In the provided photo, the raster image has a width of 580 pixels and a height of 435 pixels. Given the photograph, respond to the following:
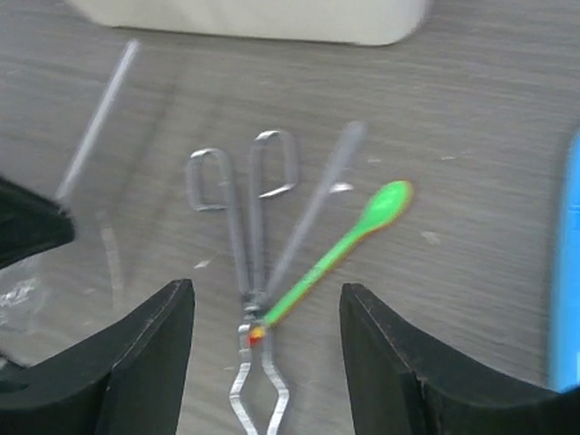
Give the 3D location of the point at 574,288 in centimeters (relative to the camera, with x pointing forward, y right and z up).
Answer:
(27.4, 15.0, -3.8)

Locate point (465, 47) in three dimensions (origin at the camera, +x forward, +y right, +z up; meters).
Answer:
(0.333, 0.111, 0.108)

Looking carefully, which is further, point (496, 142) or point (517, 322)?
point (496, 142)

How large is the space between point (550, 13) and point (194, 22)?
0.773 ft

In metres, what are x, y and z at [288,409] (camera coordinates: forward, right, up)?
(0.311, -0.001, -0.117)

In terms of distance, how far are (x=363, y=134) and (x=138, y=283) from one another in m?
0.19

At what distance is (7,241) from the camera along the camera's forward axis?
25.5cm

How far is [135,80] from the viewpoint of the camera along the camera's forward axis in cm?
40.5

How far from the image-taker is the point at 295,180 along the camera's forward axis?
0.34 metres

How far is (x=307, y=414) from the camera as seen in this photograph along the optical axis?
0.31 m

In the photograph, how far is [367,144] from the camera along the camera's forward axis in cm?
33.6

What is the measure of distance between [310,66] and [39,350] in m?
0.29

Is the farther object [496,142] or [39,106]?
[39,106]

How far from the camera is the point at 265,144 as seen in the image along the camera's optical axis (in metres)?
0.36

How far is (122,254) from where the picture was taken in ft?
1.22

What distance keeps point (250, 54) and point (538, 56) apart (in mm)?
191

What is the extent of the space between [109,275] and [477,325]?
25.1cm

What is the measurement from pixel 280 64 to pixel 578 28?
0.615 ft

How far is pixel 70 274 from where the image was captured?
38.1 centimetres

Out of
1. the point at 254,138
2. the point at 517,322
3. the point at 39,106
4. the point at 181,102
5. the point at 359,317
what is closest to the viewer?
the point at 359,317

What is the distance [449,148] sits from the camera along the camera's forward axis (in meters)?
0.32

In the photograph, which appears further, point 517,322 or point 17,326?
point 17,326

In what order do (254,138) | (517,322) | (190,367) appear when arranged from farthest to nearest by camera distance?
(254,138)
(190,367)
(517,322)
